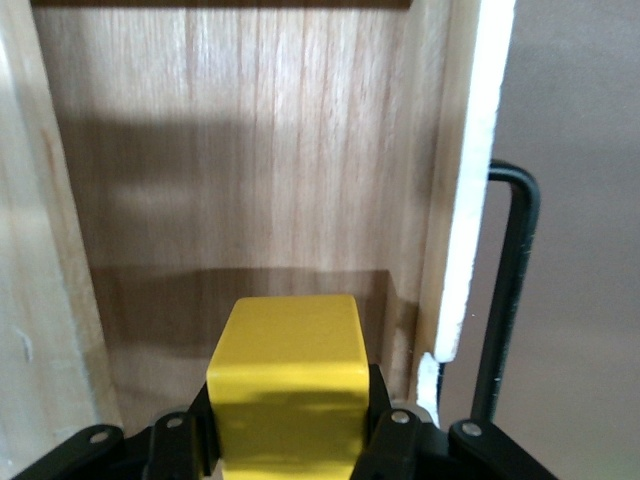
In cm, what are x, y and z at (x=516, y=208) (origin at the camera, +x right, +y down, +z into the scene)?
(7.8, -1.3, 15.5)

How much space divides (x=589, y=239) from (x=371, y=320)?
0.215 m

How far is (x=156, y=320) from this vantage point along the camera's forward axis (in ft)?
0.723

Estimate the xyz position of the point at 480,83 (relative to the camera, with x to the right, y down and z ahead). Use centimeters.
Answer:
(4.2, -4.2, 10.2)

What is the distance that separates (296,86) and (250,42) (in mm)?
26

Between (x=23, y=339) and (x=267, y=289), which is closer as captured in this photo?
(x=23, y=339)

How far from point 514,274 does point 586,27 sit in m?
0.206

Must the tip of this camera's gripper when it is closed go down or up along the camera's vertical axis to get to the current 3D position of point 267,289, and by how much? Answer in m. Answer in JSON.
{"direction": "up", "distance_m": 0.034}

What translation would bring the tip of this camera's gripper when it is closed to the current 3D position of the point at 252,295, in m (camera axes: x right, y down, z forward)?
(-0.027, -0.031, 0.045)

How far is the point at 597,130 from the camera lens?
0.278 meters

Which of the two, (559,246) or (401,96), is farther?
(559,246)

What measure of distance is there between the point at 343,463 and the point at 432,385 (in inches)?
2.17

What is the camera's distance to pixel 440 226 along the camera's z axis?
13.0 cm

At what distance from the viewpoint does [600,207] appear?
29.6 centimetres

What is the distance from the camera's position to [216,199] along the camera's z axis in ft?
0.628

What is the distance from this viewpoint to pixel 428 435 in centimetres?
11.1

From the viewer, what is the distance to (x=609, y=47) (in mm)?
259

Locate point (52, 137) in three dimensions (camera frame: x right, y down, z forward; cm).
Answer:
(-7.9, -3.0, 11.1)

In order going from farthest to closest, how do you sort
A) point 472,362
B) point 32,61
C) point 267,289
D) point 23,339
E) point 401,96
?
1. point 472,362
2. point 267,289
3. point 401,96
4. point 23,339
5. point 32,61

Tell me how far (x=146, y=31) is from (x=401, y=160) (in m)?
0.125

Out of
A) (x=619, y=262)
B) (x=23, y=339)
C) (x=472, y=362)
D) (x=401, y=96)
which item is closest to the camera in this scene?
(x=23, y=339)

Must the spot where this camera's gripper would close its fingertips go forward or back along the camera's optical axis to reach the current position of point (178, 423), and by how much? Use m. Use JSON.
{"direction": "back", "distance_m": 0.051}

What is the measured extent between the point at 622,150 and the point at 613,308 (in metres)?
0.134

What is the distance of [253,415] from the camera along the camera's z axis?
11.5cm

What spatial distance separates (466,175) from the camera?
112 mm

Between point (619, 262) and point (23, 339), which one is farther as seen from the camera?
point (619, 262)

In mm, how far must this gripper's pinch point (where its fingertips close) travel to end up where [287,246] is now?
67
